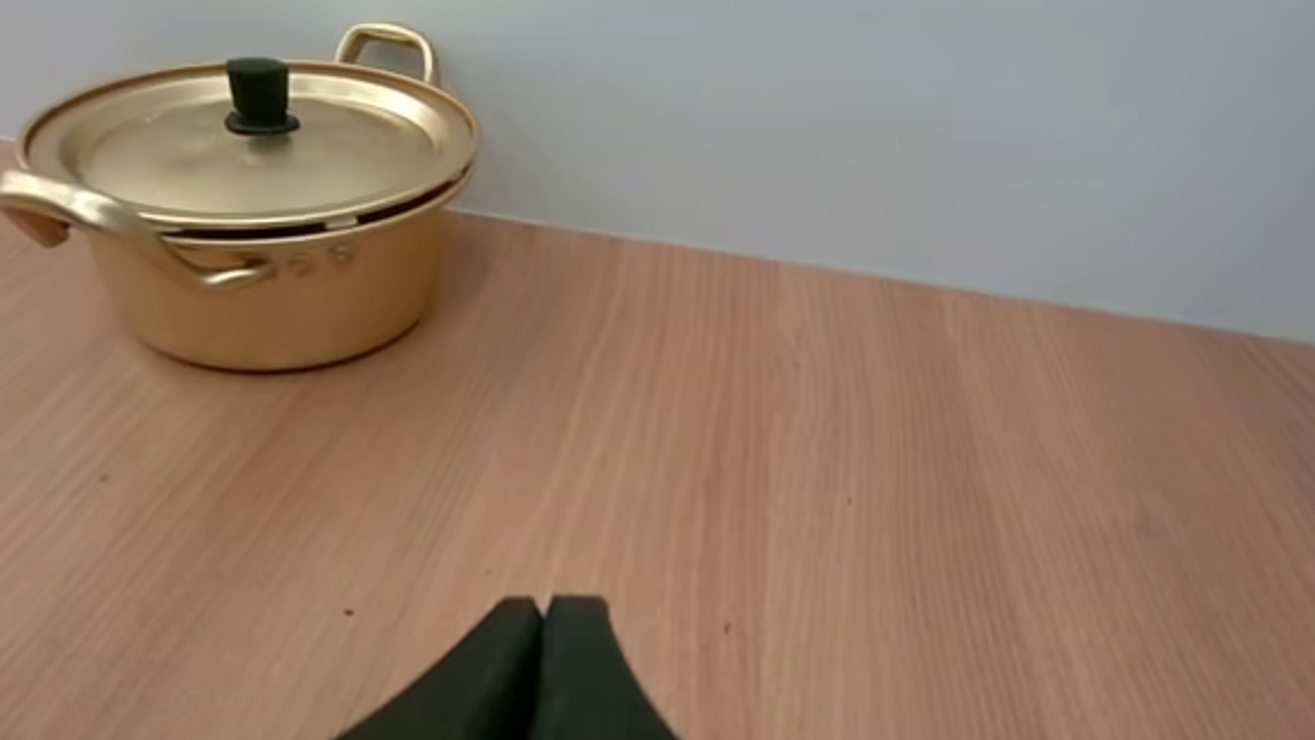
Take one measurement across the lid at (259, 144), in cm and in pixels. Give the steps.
Real size ≈ 16.6 cm
Edge pixels: (25, 133), (473, 155)
Size in the image = √((473 − 25)² + (155 − 133)²) = 449 px
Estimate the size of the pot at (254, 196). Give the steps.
Real size ≈ 13.5 cm
Edge pixels: (92, 250), (472, 165)
Size in the image = √((472 − 92)² + (250 − 165)²) = 389 px
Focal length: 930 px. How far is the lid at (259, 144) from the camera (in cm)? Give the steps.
Depth = focal length × real size ÷ size in the image = 930 × 16.6 ÷ 449 = 34.4 cm
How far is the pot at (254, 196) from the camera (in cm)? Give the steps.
Depth = focal length × real size ÷ size in the image = 930 × 13.5 ÷ 389 = 32.3 cm
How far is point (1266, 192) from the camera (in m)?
0.431
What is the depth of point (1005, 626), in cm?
29.4
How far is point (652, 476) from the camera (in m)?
0.334
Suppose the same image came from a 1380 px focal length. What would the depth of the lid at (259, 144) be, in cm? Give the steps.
Depth = focal length × real size ÷ size in the image = 1380 × 16.6 ÷ 449 = 51.0 cm
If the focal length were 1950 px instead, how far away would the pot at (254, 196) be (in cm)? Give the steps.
Depth = focal length × real size ÷ size in the image = 1950 × 13.5 ÷ 389 = 67.7 cm
